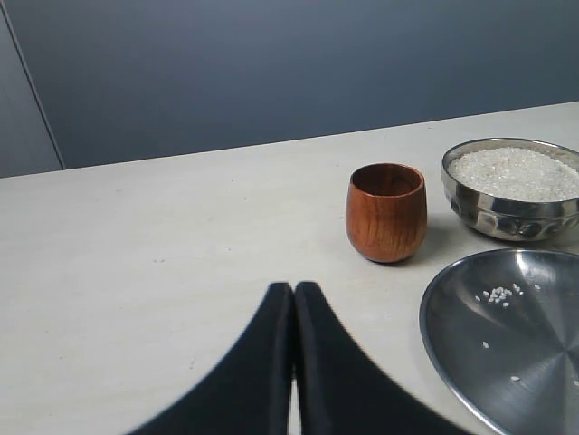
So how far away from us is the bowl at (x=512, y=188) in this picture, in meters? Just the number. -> 0.407
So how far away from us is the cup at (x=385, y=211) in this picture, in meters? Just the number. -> 0.378
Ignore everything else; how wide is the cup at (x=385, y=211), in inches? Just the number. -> 2.8
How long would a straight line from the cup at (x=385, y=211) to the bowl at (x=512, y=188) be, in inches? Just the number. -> 4.9
